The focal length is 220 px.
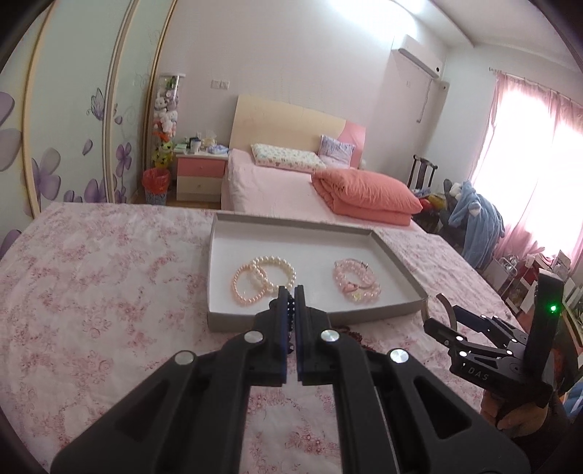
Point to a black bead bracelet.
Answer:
[290, 309]

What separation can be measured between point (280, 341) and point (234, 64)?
2355mm

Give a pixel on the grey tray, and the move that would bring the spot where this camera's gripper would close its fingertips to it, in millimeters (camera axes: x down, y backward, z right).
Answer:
(316, 296), offset (48, -174, 36)

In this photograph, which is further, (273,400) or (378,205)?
(378,205)

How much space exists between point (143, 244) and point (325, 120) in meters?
2.33

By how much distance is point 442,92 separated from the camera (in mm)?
2210

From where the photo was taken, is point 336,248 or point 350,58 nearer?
point 336,248

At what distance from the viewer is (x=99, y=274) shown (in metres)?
0.22

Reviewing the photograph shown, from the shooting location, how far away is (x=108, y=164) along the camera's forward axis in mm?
1057

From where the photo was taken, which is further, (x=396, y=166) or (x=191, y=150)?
(x=396, y=166)

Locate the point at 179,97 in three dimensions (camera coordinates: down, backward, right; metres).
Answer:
(-1.344, -1.635, -1.065)

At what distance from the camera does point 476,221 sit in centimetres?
147.5

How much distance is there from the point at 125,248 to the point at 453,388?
521mm

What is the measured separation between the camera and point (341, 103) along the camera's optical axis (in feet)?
7.01

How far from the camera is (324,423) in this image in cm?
15.5

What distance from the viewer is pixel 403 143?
2.64 metres

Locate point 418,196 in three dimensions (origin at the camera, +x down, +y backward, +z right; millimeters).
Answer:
(-480, -2266, 1482)

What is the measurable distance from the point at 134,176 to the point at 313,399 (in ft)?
7.13

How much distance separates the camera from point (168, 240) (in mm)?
322
